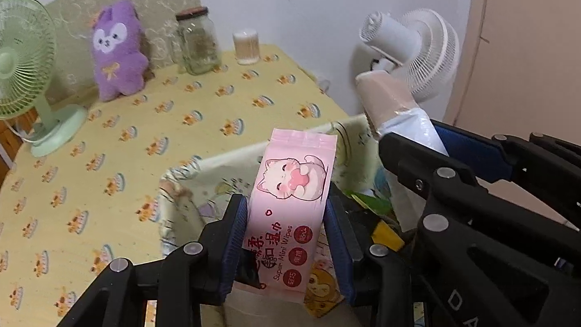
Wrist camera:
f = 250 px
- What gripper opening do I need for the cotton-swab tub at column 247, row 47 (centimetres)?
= 5.5
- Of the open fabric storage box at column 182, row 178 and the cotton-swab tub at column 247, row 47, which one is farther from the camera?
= cotton-swab tub
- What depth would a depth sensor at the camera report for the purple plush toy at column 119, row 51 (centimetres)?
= 42.8
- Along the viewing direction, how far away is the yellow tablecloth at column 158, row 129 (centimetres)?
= 37.2
